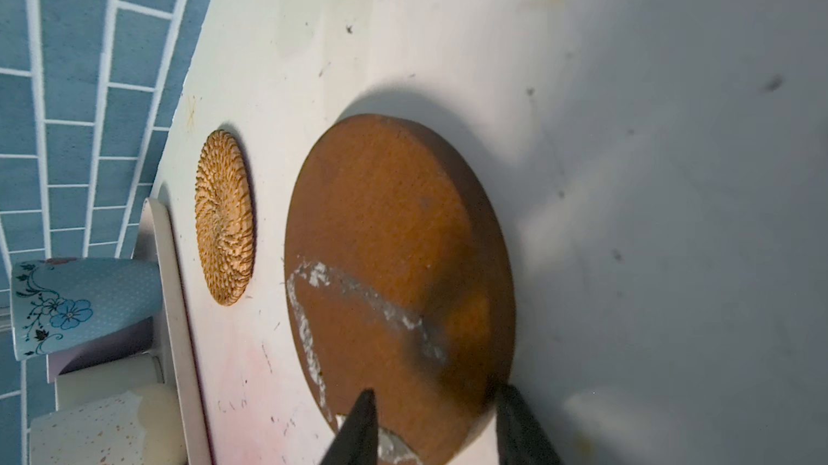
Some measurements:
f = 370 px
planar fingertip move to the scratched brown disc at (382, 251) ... Left by 14 millimeters and up by 22 millimeters.
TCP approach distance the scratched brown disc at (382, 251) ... 33 millimeters.
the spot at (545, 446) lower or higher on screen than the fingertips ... Lower.
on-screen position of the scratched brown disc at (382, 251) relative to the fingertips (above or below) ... Above.
